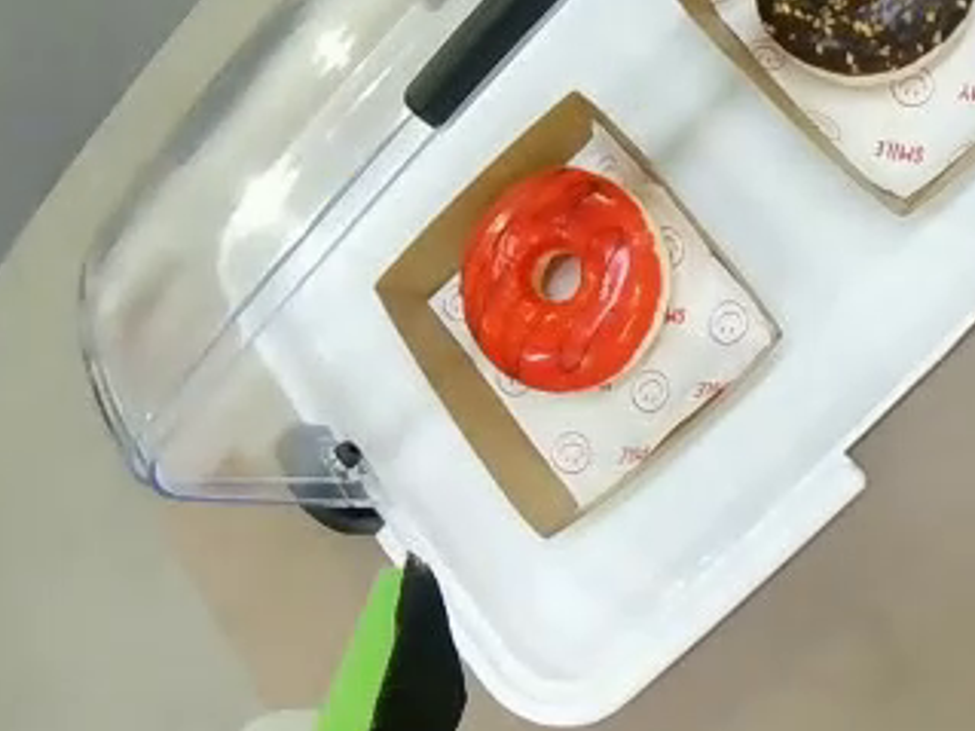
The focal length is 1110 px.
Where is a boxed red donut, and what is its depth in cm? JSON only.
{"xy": [557, 451], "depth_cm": 46.1}
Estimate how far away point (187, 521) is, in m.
0.55
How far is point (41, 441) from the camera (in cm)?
177.9
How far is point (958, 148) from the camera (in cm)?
43.3
